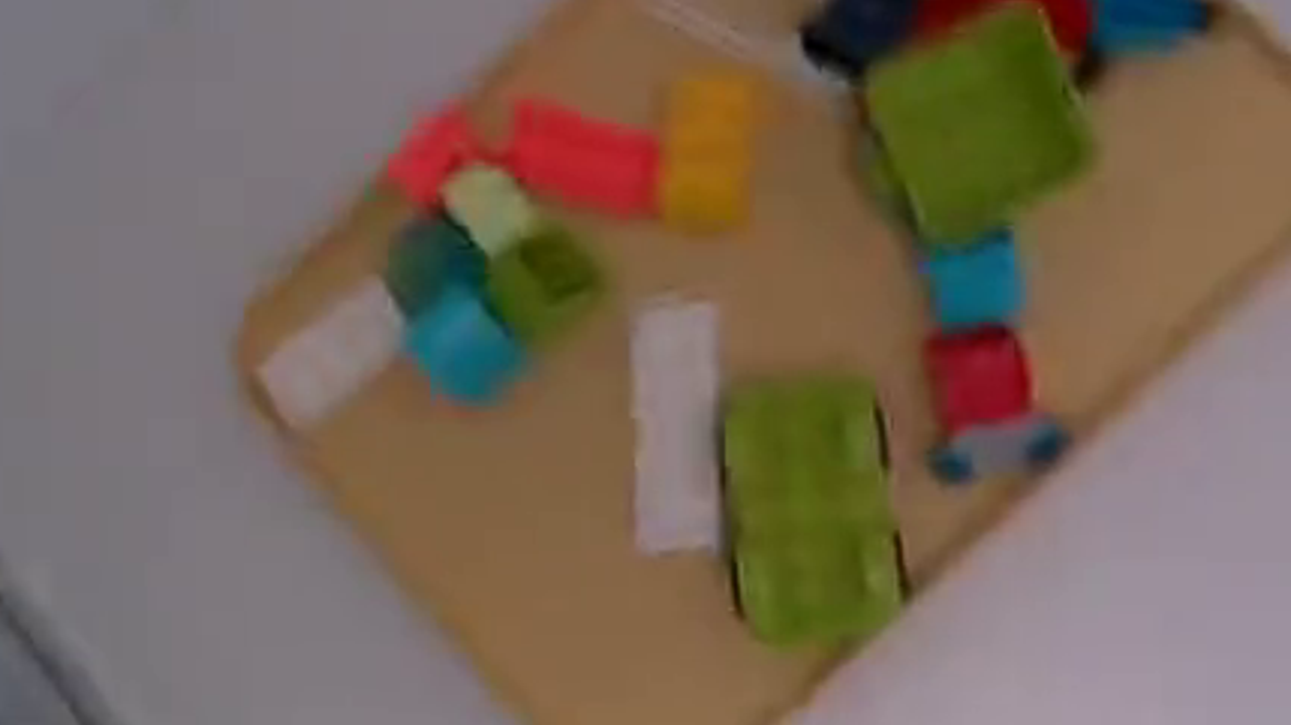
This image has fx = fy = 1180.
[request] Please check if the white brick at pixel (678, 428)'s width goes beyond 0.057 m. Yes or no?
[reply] No.
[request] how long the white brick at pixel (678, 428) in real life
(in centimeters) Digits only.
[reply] 9.8
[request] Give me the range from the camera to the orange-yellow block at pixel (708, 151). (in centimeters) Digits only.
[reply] 44.2
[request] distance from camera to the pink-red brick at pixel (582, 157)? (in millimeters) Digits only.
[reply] 456
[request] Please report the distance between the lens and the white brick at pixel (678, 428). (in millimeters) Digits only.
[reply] 452
